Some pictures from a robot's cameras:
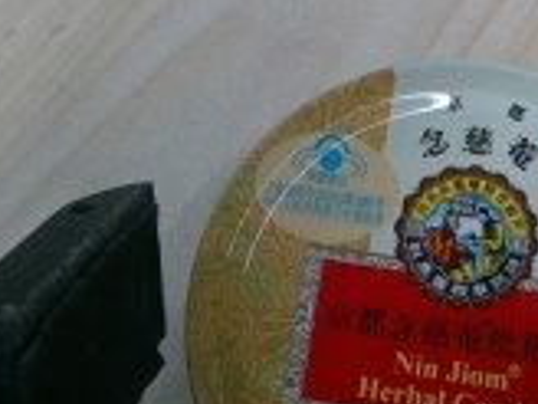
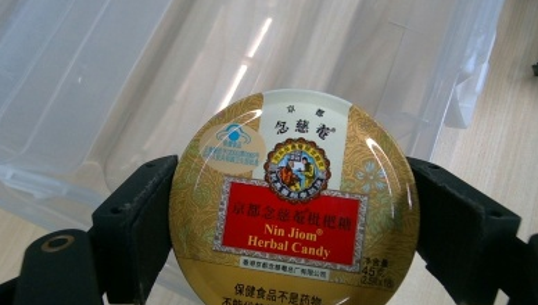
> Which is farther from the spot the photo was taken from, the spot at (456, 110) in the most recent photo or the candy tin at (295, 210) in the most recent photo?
spot at (456, 110) in the most recent photo
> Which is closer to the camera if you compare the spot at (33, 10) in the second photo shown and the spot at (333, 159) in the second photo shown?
spot at (333, 159) in the second photo shown
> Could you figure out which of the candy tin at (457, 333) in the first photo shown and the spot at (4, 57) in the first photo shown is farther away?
spot at (4, 57) in the first photo shown
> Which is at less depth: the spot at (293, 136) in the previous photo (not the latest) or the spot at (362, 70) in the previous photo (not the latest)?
spot at (293, 136) in the previous photo (not the latest)
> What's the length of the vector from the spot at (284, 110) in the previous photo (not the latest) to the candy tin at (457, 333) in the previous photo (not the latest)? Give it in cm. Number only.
5.1
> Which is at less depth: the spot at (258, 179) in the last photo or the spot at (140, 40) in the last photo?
spot at (258, 179) in the last photo
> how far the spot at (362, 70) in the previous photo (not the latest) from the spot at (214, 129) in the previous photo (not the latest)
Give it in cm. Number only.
2.7
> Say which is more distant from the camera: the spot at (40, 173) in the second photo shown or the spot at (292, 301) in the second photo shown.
spot at (40, 173) in the second photo shown
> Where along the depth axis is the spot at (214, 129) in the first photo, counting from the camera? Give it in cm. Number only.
12.4
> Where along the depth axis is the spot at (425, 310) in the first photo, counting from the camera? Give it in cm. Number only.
9.0
